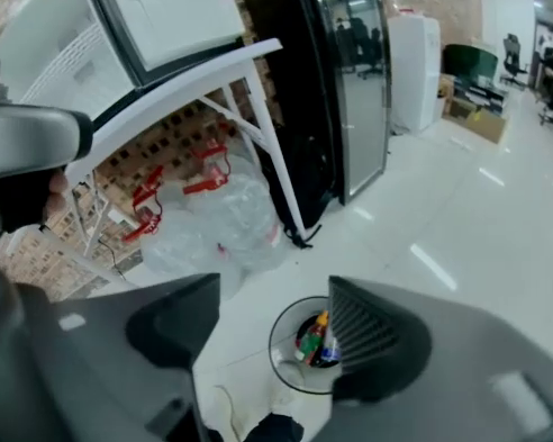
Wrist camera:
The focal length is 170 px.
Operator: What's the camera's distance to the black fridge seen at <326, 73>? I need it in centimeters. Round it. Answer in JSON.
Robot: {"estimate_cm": 41}
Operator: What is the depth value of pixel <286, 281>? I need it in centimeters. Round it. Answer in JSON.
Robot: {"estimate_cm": 74}
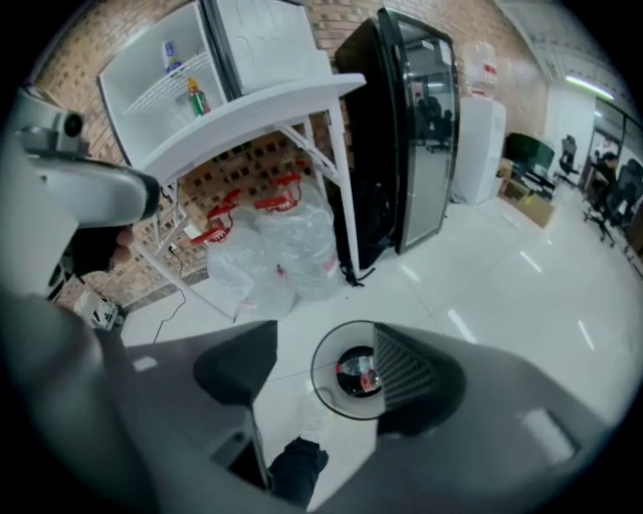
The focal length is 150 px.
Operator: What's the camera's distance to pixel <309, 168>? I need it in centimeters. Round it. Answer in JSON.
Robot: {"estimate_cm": 81}
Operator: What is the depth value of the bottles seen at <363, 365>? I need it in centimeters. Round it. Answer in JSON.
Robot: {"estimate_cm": 44}
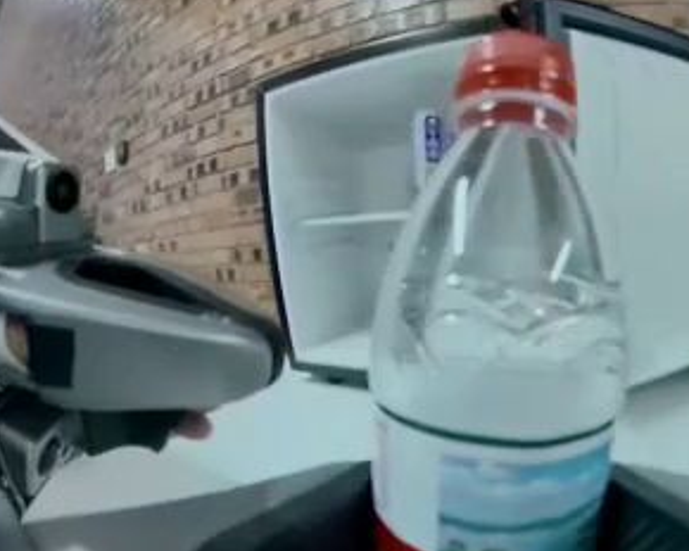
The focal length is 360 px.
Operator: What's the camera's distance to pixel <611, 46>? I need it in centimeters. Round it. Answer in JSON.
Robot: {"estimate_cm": 27}
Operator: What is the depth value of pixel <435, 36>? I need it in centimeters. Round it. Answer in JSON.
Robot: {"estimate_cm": 38}
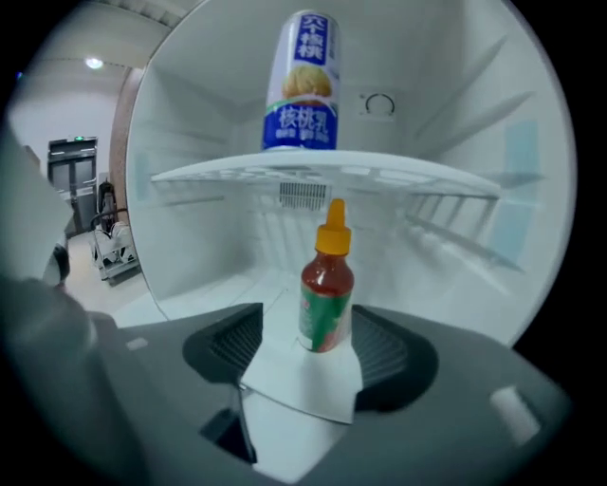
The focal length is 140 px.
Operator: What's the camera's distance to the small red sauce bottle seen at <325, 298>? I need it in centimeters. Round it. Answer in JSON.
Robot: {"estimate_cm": 12}
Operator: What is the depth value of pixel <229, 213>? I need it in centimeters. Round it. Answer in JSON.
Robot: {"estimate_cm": 31}
